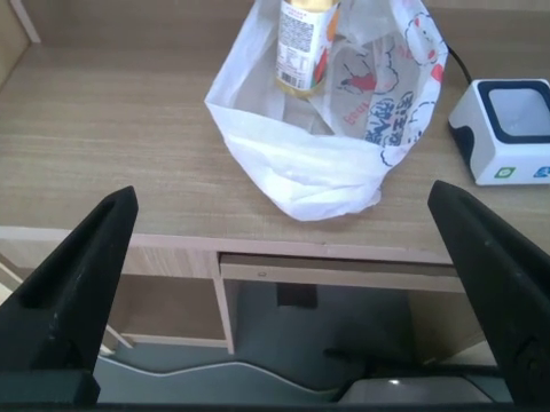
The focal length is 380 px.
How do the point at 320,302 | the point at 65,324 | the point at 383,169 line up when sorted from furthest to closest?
the point at 320,302 → the point at 383,169 → the point at 65,324

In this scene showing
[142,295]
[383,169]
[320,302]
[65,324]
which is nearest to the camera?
[65,324]

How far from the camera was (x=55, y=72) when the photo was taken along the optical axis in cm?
51.9

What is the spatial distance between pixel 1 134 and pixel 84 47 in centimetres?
19.6

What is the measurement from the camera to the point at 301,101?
50.2 cm

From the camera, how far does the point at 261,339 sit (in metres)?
1.004

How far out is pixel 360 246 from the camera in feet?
1.312

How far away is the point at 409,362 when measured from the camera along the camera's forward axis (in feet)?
3.305

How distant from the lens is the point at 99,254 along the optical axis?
95mm

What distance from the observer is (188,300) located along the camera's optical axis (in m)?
0.935

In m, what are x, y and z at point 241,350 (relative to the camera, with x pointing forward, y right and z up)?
(0.984, -0.090, -0.386)

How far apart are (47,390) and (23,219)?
0.398 metres

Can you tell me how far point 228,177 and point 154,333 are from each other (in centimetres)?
61.6

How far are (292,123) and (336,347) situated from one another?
0.734 metres

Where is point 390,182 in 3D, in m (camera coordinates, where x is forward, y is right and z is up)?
(0.452, 0.135, 0.027)

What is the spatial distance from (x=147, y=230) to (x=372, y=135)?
0.946ft

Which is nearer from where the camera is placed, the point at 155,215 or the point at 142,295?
the point at 155,215

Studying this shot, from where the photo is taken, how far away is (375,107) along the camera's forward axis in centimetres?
50.1

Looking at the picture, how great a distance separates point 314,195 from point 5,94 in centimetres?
44.6

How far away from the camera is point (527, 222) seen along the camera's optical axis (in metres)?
0.437

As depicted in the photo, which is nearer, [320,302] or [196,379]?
[196,379]

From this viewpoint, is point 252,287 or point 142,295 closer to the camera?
point 142,295

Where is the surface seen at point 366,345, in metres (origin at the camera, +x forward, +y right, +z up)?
(1.023, 0.245, -0.376)
